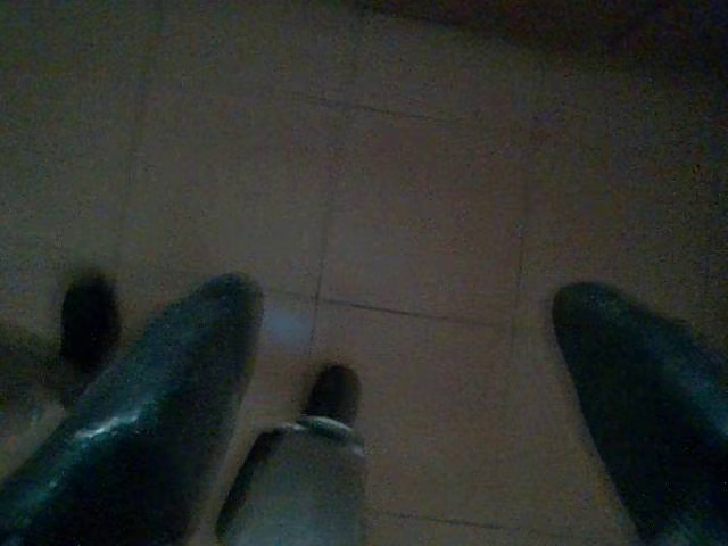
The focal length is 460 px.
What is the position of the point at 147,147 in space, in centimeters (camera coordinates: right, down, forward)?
(-30.6, -16.9, 65.6)

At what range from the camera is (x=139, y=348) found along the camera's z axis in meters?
0.066

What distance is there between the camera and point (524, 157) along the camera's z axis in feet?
2.131

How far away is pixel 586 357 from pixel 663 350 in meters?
0.018

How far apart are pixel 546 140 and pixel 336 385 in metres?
0.452

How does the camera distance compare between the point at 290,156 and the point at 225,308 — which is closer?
the point at 225,308

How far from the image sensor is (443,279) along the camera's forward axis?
65.0 centimetres

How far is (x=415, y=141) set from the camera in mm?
654

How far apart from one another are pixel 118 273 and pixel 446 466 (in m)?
0.544

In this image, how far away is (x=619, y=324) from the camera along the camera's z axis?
76 millimetres

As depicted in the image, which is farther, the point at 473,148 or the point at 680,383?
the point at 473,148

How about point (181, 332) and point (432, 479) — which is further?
point (432, 479)

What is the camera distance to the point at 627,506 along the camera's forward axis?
0.073 m

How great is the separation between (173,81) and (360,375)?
0.501 metres

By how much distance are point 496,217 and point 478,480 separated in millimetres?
371

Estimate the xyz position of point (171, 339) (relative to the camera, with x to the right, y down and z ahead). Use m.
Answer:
(-0.028, 0.011, 0.068)

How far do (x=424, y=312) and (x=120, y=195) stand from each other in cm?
46.8

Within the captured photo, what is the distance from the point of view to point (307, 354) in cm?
65.8

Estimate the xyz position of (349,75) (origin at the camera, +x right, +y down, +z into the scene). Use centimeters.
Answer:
(-1.6, -27.1, 65.7)

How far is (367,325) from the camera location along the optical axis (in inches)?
25.89

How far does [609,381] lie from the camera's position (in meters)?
0.077
